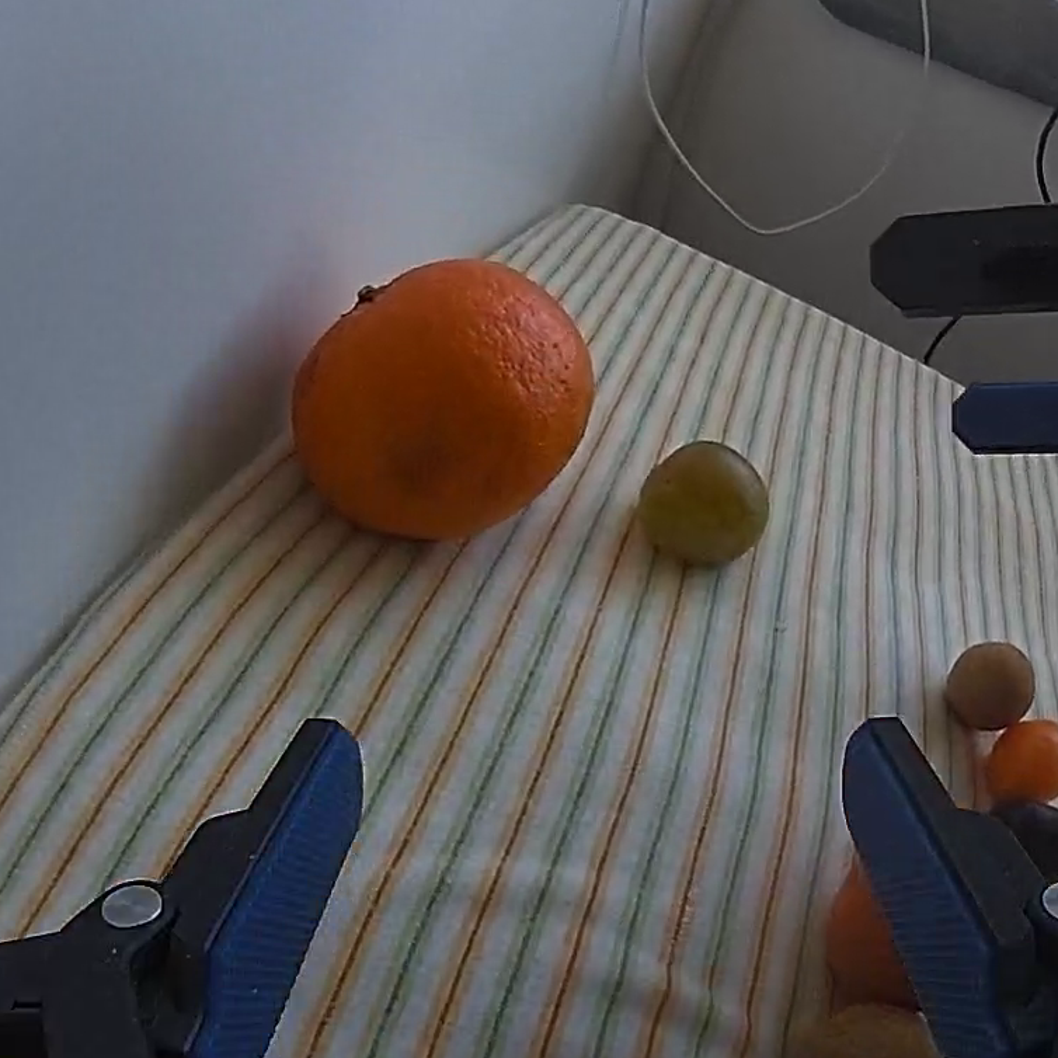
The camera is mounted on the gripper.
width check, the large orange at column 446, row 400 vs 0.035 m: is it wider yes
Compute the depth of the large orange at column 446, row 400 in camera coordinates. approx. 6.9 in
